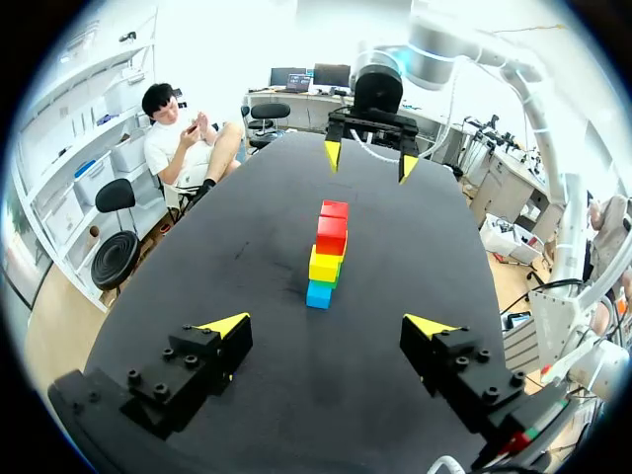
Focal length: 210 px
viewer distance to the blue cube at pixel (319, 293) - 26.1 centimeters
object width the red cube at pixel (332, 227) - 2.9 centimeters
dist the yellow cube at pixel (323, 266) to the red cube at pixel (332, 227) - 4.2 centimeters
